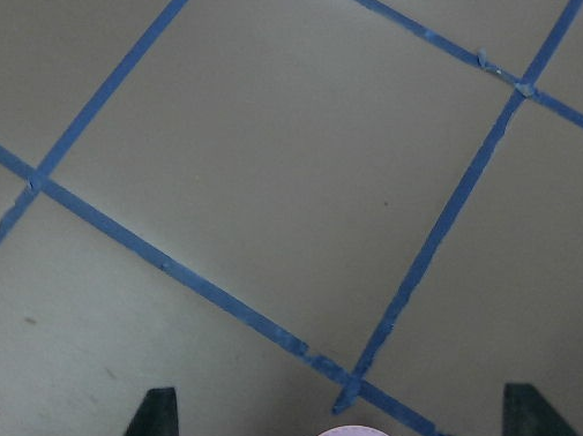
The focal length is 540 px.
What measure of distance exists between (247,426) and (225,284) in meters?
0.087

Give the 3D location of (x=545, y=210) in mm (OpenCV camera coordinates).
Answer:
(172, -5, 362)

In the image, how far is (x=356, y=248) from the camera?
354mm

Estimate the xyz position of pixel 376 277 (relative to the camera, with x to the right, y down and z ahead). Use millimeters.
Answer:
(56, 39, 349)

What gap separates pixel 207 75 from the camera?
0.380m

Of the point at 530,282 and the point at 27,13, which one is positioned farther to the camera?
the point at 27,13

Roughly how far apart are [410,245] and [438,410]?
0.104 m

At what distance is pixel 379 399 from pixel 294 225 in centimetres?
12.1

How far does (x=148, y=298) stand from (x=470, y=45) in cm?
28.9

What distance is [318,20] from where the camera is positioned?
15.43 inches

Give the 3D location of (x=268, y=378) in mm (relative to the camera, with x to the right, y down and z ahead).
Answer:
(-14, 100, 334)

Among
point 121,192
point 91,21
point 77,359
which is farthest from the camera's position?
point 91,21

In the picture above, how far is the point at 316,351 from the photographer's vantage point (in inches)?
13.32

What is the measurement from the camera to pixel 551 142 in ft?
1.227

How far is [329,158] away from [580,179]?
17.4 cm

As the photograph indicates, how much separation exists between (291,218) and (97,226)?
5.03 inches

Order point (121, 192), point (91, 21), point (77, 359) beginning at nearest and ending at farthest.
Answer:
1. point (77, 359)
2. point (121, 192)
3. point (91, 21)

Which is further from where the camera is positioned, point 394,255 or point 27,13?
point 27,13

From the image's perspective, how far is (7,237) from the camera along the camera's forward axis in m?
0.351

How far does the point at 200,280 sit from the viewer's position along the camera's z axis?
347 mm

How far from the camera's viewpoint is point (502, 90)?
0.382 meters

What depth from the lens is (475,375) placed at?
13.27 inches
